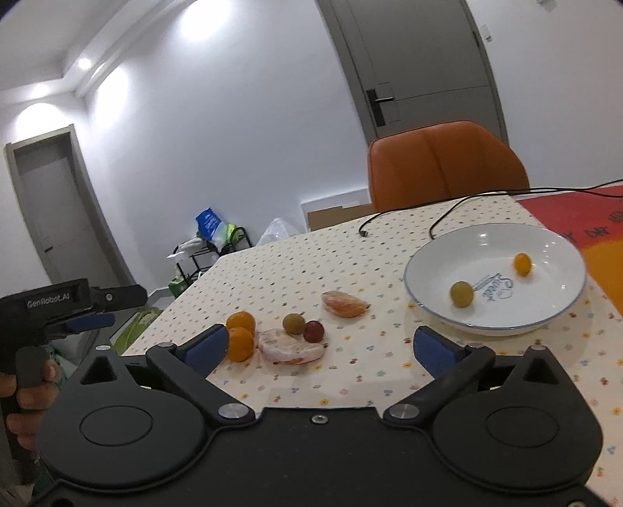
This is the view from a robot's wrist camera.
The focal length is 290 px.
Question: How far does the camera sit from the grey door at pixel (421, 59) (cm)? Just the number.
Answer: 128.4

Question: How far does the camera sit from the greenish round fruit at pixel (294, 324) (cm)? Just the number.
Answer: 31.9

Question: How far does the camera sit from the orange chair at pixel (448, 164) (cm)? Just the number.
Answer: 68.6

